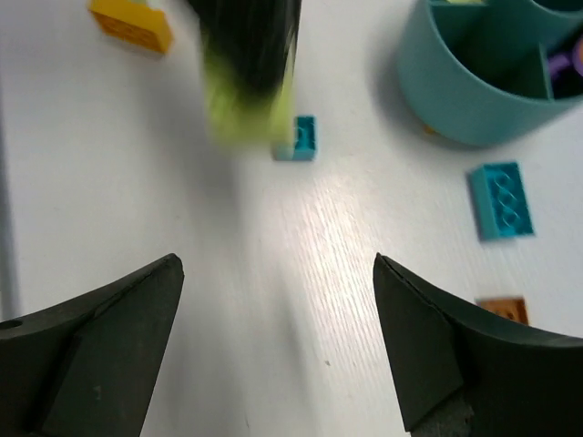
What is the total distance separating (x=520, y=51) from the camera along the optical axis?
24.1 centimetres

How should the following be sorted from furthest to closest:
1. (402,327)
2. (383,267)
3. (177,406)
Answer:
(177,406) > (383,267) > (402,327)

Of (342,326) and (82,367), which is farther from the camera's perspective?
(342,326)

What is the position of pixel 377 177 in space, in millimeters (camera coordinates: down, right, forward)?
(-41, 75, 312)

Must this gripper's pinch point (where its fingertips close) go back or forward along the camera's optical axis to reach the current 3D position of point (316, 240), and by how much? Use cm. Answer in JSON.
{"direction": "forward", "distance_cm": 14.9}

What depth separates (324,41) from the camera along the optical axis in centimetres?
33.7

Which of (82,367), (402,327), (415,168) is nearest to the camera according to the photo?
(82,367)

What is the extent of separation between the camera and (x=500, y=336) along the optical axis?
0.226ft

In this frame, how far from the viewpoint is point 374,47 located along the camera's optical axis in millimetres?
337

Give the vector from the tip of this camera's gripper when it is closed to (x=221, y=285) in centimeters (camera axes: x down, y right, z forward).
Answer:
(3.3, -5.0, 13.9)

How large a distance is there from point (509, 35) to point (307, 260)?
0.213m

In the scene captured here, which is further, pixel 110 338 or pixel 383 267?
pixel 383 267

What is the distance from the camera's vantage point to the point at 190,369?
275 mm

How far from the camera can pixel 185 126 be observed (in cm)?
31.5

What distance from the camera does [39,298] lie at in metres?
0.282

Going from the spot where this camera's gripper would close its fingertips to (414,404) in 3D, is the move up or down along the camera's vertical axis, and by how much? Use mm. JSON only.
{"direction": "down", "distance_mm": 36}

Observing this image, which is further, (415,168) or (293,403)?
(415,168)

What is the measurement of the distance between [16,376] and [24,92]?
0.351m

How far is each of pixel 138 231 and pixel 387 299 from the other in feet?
0.765

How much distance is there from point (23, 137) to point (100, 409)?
1.030ft

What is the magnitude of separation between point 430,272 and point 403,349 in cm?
20.2

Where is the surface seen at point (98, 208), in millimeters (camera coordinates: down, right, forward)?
(-13, -162, 298)

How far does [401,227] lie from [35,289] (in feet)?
0.996

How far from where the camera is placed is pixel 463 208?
309mm

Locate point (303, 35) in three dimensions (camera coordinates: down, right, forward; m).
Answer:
(-0.180, 0.011, 0.337)

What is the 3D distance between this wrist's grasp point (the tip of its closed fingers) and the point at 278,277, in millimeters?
145

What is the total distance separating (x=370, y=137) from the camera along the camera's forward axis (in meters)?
0.319
